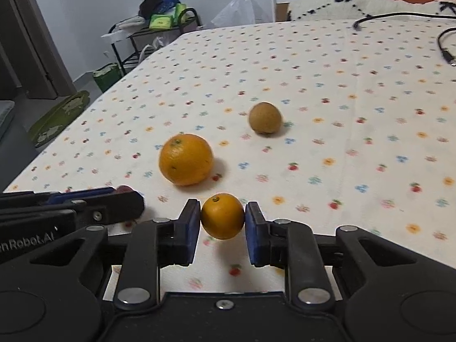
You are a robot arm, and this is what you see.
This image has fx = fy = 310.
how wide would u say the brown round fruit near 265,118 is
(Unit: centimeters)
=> 3 centimeters
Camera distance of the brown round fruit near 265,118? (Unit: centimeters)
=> 24 centimeters
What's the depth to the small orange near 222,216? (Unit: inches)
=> 5 inches
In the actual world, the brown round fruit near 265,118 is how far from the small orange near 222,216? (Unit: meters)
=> 0.13 meters
